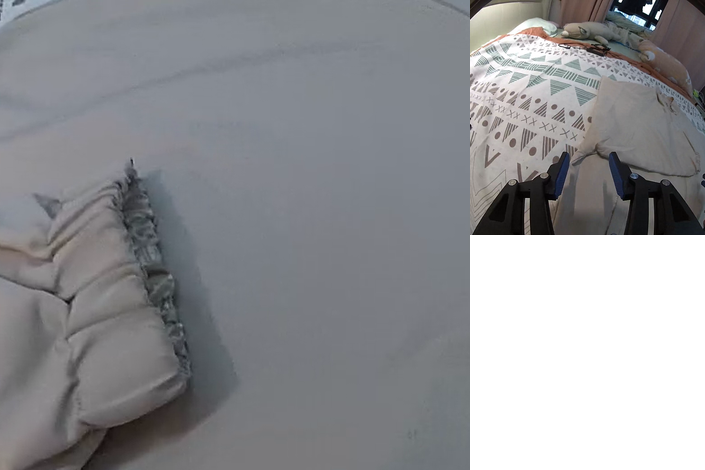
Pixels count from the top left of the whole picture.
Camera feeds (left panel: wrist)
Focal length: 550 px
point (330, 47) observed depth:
24.2 cm.
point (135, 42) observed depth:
30.5 cm.
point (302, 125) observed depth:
21.8 cm.
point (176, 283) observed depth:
19.1 cm.
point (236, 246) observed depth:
19.2 cm.
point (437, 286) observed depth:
15.9 cm.
